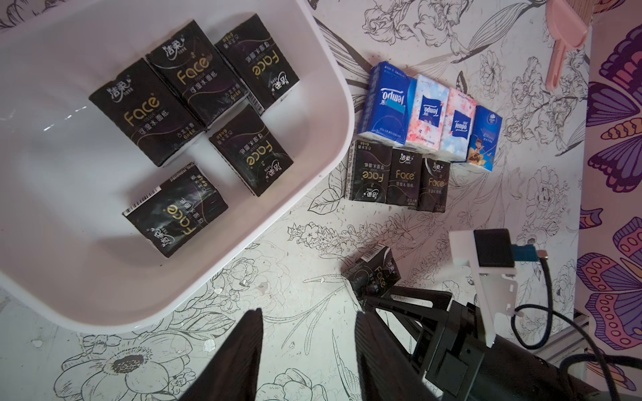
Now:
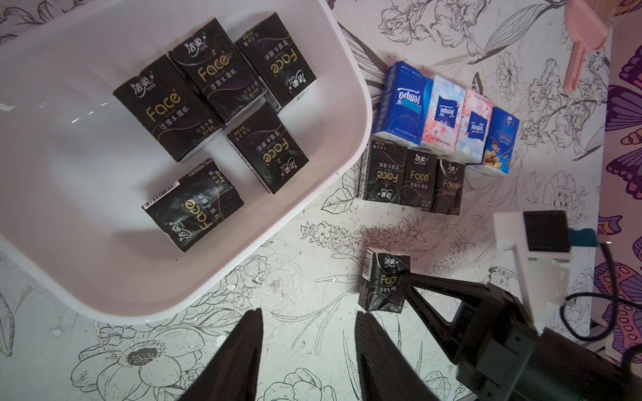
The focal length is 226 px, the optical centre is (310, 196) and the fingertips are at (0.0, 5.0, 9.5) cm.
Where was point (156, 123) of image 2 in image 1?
[135, 128]
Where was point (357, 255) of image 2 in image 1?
[345, 255]
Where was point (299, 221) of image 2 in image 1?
[286, 222]
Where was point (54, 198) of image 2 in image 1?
[29, 207]
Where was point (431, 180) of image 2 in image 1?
[417, 179]
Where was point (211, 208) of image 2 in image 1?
[194, 212]
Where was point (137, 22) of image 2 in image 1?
[111, 26]
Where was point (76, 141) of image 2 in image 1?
[52, 147]
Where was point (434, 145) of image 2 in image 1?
[419, 144]
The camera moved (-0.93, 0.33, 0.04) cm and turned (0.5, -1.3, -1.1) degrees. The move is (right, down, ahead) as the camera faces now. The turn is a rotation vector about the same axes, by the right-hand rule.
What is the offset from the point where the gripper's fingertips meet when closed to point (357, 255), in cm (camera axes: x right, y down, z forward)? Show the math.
Same point in image 1: (345, 255)
Lens distortion: small
Corrected for the turn = (345, 255) rotated by (-0.5, 1.3, 1.1) degrees = (349, 258)
Parallax in x = 349 - 357 = -8 px, too small to triangulate
Estimated depth ≈ 26.9 cm
Right of the camera ≈ 5.6 cm
Down from the camera ≈ 6.6 cm
From the fingertips = (right, down, depth) - fingertips = (5.6, 6.6, 26.9) - (0.0, 5.0, 9.5) = (5.6, 1.6, 17.4) cm
Between the fingers? no
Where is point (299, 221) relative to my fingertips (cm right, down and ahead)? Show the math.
Same point in image 1: (286, 222)
Lens distortion: small
Corrected for the turn = (286, 222) rotated by (-0.5, 1.3, 1.1) degrees = (291, 224)
Parallax in x = 291 - 299 = -8 px, too small to triangulate
Estimated depth ≈ 24.2 cm
Right of the camera ≈ -1.2 cm
Down from the camera ≈ 2.5 cm
From the fingertips = (right, down, depth) - fingertips = (-1.2, 2.5, 24.2) - (0.0, 5.0, 9.5) = (-1.2, -2.5, 14.7) cm
Between the fingers? no
